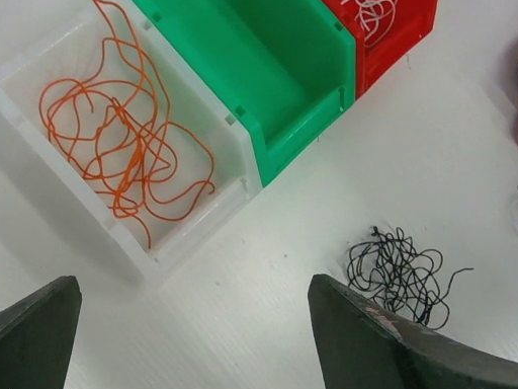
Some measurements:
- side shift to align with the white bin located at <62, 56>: left: 3.7 inches
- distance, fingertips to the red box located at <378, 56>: 13.0 inches
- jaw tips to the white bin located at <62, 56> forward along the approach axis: 8.4 inches
